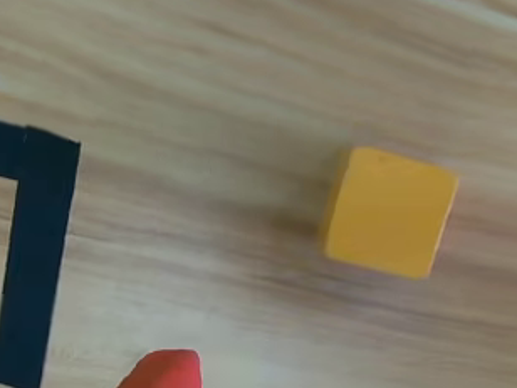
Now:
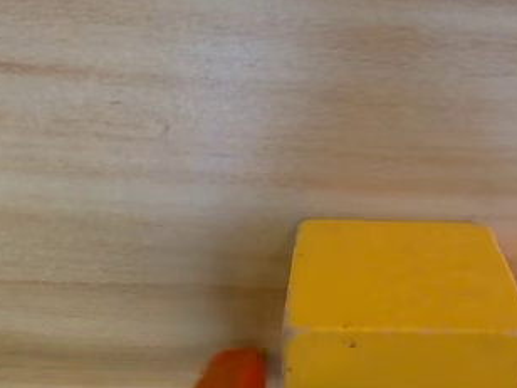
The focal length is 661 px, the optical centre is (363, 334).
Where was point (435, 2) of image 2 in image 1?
[426, 54]
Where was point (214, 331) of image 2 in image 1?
[276, 199]
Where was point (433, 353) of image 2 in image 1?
[413, 174]
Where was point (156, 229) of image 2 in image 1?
[267, 130]
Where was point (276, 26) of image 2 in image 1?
[355, 46]
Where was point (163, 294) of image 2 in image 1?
[257, 169]
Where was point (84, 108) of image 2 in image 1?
[254, 59]
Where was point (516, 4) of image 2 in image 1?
[460, 64]
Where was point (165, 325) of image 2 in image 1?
[251, 188]
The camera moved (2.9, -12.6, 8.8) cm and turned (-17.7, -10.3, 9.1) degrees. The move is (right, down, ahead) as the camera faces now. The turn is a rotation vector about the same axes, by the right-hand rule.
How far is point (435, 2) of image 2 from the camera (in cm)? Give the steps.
Match in image 1: (426, 54)
Lens distortion: small
Corrected for the turn = (426, 54) rotated by (17.7, 10.3, -9.1) degrees = (501, -268)
Disparity in y = -268 - 2 = -270 px
Pixels from centre = -268 - 334 = -602 px
Depth = (focal length · move down - pixels from centre · move ahead) / disparity = (661 · (-12.6) - (-602) · 8.8) / (-270) = (-8328.6 - (-5297.6)) / (-270) = -3031 / (-270) = 11.2 cm
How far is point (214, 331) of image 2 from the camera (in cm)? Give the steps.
Match in image 1: (276, 199)
Lens distortion: small
Corrected for the turn = (276, 199) rotated by (17.7, 10.3, -9.1) degrees = (353, -24)
Disparity in y = -24 - 331 = -355 px
Pixels from centre = -24 - 334 = -358 px
Depth = (focal length · move down - pixels from centre · move ahead) / disparity = (661 · (-12.6) - (-358) · 8.8) / (-355) = (-8328.6 - (-3150.4)) / (-355) = -5178.2 / (-355) = 14.6 cm
